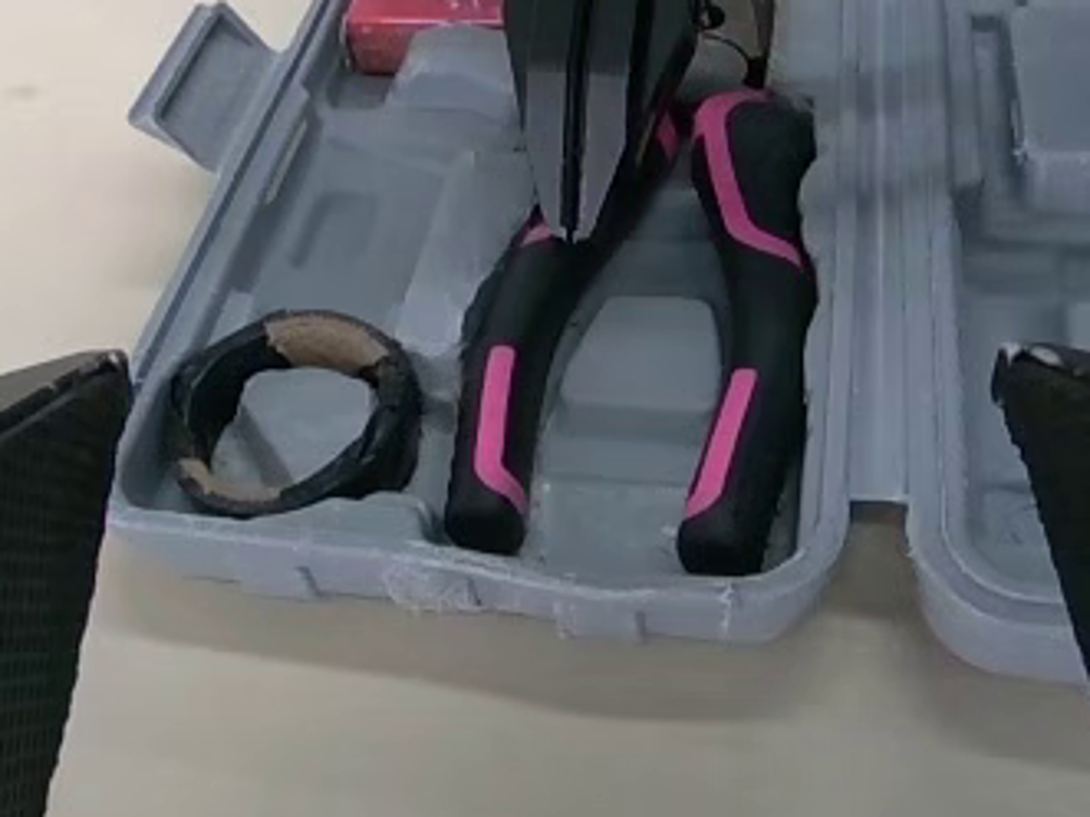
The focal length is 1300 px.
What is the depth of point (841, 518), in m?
0.179
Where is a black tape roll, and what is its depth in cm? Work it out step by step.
Location: (291, 340)
Edges: (170, 434), (416, 385)
Span in the image = sqrt((416 - 170)^2 + (434 - 385)^2) = 251 px
True span: about 4.2 cm
Depth = focal length * true span / span in the image = 1300 * 4.2 / 251 = 21.8 cm
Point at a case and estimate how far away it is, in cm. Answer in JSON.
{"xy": [1015, 51], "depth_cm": 24.3}
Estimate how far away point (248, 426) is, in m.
0.223
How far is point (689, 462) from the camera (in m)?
0.208
